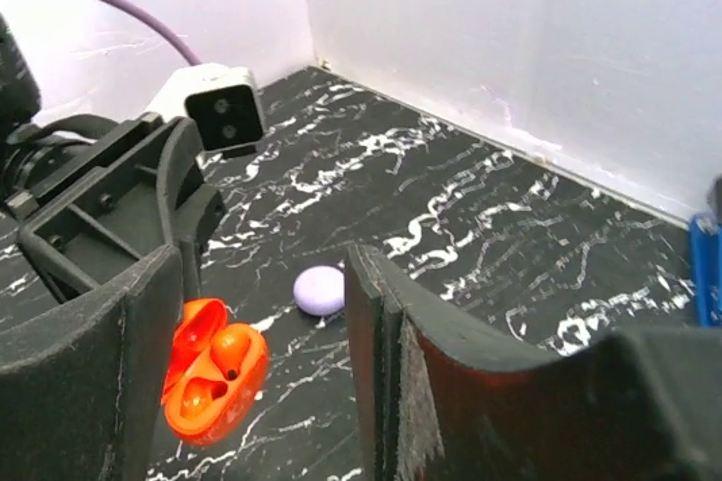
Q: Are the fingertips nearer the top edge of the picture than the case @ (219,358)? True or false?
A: True.
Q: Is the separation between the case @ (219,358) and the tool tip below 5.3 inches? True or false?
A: True.
